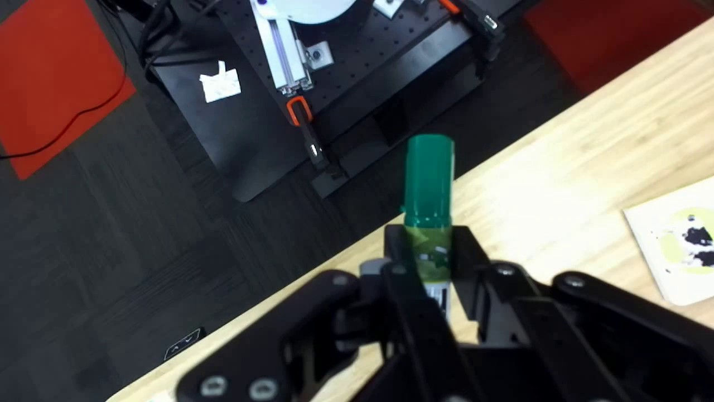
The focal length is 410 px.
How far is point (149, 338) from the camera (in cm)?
142.5
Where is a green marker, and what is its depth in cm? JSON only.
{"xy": [429, 214], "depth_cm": 15.7}
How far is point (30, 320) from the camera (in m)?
1.524
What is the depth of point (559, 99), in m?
1.225
